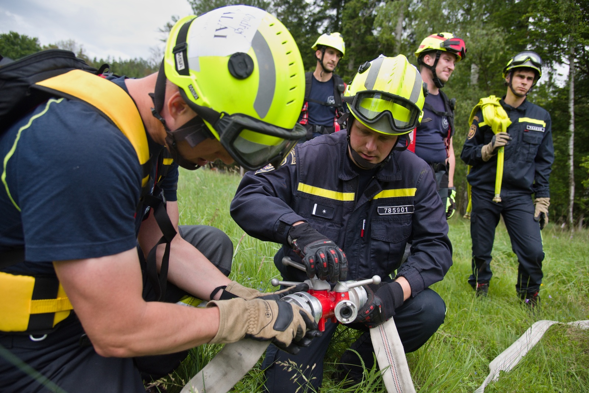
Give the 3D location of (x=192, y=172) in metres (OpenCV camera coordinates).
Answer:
(-2.31, -0.55, 8.72)

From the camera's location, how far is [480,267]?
14.6 feet

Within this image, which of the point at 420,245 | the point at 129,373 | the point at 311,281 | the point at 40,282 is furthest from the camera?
the point at 420,245

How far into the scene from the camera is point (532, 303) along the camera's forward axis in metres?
4.07

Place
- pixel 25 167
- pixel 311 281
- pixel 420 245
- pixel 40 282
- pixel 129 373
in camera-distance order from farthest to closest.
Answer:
pixel 420 245
pixel 311 281
pixel 129 373
pixel 40 282
pixel 25 167

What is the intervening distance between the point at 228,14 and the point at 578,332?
3563mm

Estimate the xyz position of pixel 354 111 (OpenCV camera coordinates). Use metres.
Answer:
(0.40, -0.56, 2.53)

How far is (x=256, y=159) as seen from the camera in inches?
60.9

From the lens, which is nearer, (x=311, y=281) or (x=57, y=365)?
(x=57, y=365)

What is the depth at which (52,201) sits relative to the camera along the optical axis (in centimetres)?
113

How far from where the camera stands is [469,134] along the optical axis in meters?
4.77

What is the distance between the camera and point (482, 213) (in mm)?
4477

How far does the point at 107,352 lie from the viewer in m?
1.32

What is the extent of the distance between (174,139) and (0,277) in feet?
2.48

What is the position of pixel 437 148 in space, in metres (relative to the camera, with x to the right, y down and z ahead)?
(1.58, -0.53, 4.25)

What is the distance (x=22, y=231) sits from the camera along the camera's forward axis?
1.32m

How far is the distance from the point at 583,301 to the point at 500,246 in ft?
8.38

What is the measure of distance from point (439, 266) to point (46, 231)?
2144 millimetres

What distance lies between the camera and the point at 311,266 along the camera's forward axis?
1927 millimetres

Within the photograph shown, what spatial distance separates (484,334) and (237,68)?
3.03 m

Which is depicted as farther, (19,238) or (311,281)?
(311,281)

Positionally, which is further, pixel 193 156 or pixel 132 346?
pixel 193 156

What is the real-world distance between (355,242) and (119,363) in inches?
61.9
